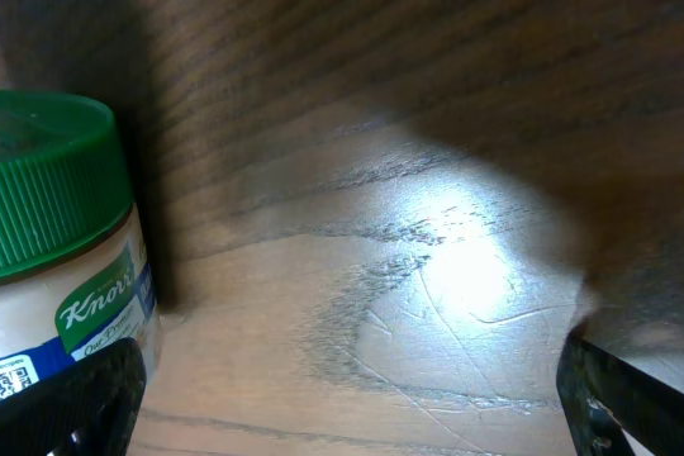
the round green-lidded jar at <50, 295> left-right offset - Left: 6 centimetres
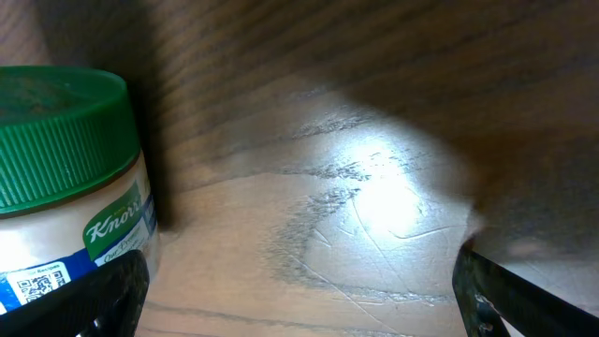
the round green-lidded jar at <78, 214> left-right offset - Left: 6 centimetres
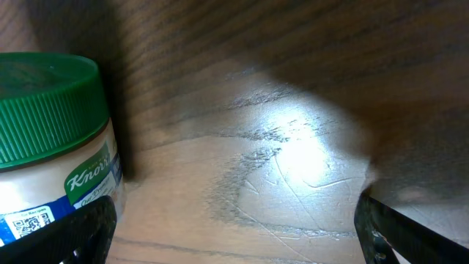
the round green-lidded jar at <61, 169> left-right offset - Left: 6 centimetres
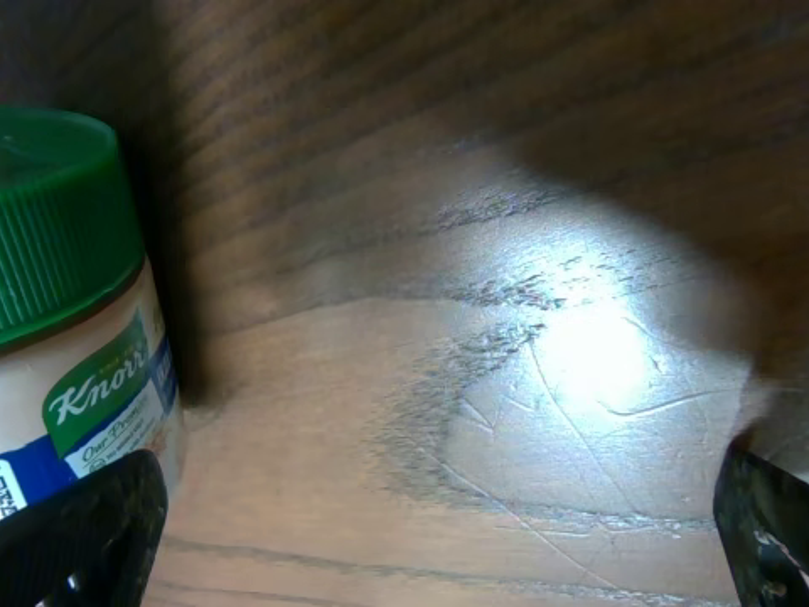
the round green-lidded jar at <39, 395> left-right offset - Left: 6 centimetres
